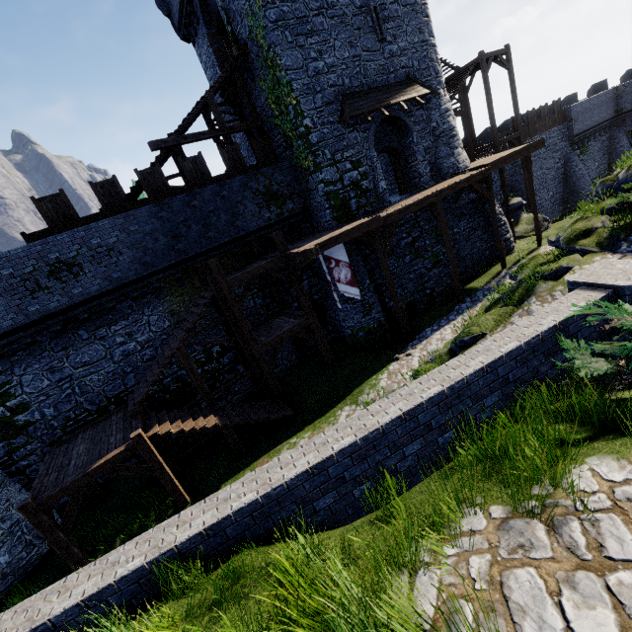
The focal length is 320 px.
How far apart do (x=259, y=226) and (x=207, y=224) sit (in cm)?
254

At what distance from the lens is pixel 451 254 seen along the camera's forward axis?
16.1 metres

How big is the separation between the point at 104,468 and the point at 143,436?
1.29 m

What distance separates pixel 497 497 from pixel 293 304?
51.1 feet

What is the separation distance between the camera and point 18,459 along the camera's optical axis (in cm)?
1252

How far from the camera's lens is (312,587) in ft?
9.30

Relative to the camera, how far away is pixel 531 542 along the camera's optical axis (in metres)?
2.58

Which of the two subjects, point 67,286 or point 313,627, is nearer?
point 313,627

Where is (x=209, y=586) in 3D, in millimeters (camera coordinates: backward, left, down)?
(-3361, 1129, 2873)

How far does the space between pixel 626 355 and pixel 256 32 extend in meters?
18.0

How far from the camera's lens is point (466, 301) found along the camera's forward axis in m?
16.6

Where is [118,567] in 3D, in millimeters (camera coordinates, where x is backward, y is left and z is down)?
(-3902, 2433, 3104)

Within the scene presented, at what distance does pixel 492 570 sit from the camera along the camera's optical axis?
253 cm

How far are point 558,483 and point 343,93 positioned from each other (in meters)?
17.5

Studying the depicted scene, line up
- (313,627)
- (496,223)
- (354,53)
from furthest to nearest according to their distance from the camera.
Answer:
(496,223) → (354,53) → (313,627)

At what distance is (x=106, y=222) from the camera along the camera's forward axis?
12883 mm

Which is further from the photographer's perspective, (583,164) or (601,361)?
(583,164)

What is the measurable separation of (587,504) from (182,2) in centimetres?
2663

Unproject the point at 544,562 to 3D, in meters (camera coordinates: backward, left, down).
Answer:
(-2.42, -1.75, 1.89)

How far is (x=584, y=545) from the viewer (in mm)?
2406

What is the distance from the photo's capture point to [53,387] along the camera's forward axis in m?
12.9

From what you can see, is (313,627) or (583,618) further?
(313,627)

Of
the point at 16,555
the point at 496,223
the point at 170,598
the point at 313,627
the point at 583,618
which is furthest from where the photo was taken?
the point at 496,223
